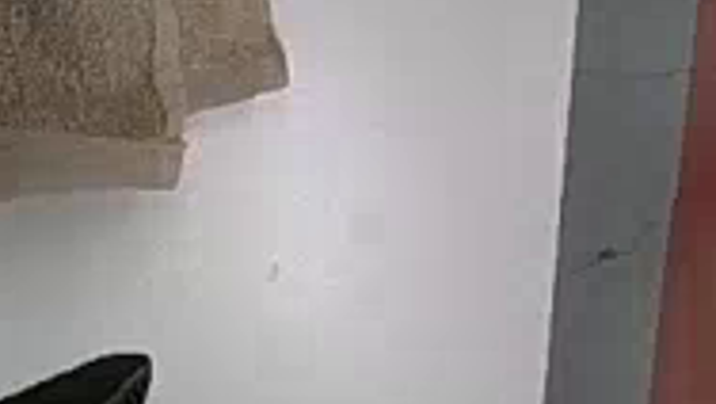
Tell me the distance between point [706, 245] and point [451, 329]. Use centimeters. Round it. roughly 210 centimeters
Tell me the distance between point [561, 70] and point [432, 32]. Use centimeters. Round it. roughly 8 centimeters
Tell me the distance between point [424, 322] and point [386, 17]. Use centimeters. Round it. roughly 13 centimeters
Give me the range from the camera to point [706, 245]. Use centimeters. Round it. Maybe 224 centimeters.
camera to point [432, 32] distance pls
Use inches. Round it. About 12 inches from the camera.
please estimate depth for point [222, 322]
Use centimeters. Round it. 29 centimeters from the camera.
